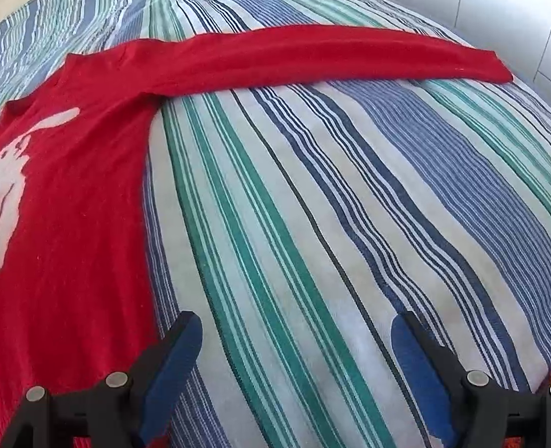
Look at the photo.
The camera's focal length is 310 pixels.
Along the camera's viewing axis, the spot at pixel (209, 190) is one hundred seventy-three millimetres out.
The depth of the spot at pixel (79, 443) is ninety-eight millimetres.
The camera depth at the spot at pixel (285, 18) is two hundred ninety-four millimetres.
Of the spot at pixel (468, 295) and the spot at pixel (38, 220), the shallower in depth is the spot at pixel (468, 295).
Looking through the camera, the spot at pixel (468, 154) is about one hundred sixty-three millimetres away.
The depth of the spot at pixel (404, 68) is two hundred twenty millimetres.
A straight line from the spot at pixel (285, 18) to the spot at pixel (468, 295) would be three hundred twenty-six millimetres long.
Between the spot at pixel (38, 220) and the spot at pixel (404, 68), the distance is three hundred six millimetres.
